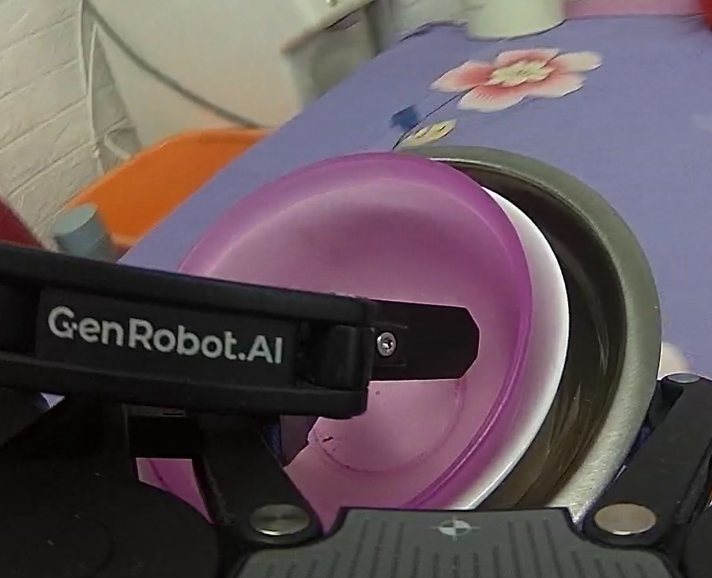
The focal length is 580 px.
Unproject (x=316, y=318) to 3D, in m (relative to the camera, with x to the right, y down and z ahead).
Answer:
(-0.006, 0.004, 0.082)

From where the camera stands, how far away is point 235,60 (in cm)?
74.3

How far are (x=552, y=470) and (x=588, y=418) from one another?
0.46 inches

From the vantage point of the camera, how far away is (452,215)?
137 millimetres

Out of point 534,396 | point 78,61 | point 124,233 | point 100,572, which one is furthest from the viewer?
point 78,61

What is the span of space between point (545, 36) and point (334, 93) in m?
0.245

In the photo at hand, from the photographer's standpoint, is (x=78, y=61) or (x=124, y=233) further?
(x=78, y=61)

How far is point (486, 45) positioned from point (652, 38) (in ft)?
0.630

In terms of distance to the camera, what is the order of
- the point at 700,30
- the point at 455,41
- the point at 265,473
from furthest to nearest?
the point at 455,41 → the point at 700,30 → the point at 265,473

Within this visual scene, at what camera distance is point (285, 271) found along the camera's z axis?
0.530 feet

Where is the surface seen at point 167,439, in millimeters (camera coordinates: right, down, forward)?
(-30, 24, 86)

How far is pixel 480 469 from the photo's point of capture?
0.100 m

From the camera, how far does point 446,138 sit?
438mm

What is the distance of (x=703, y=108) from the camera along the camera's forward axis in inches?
14.46

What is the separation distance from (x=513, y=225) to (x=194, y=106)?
31.97 inches

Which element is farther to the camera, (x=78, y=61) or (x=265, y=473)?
(x=78, y=61)

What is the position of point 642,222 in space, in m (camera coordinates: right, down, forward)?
(0.152, -0.033, 0.288)

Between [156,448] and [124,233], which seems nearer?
[156,448]

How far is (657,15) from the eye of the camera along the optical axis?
57.6cm

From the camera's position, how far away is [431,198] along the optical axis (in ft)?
0.460

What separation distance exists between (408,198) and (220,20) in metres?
0.679

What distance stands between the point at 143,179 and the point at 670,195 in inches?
28.92

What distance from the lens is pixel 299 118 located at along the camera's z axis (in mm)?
567
